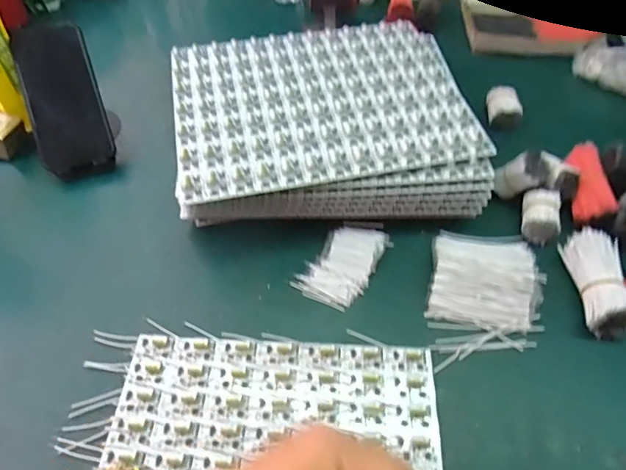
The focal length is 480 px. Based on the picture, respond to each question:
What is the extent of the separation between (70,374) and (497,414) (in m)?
0.340

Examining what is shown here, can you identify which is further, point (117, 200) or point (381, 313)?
point (117, 200)

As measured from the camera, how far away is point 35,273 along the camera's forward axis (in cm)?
47.2

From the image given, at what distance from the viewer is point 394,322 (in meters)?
0.413

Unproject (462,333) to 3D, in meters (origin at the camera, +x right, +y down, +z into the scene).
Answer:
(0.127, 0.083, 0.405)

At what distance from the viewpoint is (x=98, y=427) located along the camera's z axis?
0.357 metres

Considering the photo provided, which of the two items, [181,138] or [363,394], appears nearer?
[363,394]

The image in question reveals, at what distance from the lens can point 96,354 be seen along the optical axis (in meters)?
0.396

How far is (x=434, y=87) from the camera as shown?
1.652 ft

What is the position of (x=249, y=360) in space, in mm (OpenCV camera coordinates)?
(-52, 103, 390)

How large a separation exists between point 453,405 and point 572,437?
3.36 inches

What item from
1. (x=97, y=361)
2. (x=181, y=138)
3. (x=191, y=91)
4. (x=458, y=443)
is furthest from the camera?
(x=191, y=91)

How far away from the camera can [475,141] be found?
0.450m

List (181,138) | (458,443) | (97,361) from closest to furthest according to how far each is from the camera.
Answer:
(458,443) → (97,361) → (181,138)

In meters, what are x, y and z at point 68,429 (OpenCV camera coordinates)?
(-0.183, 0.146, 0.357)

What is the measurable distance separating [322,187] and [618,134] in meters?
0.425

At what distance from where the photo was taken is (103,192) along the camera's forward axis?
527mm

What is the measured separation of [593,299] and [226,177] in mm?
330

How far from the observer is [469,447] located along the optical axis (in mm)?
350

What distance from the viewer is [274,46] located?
55.7 centimetres

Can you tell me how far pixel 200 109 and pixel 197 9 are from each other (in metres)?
0.496

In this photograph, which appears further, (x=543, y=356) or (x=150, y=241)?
(x=150, y=241)

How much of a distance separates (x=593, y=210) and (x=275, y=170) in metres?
0.312
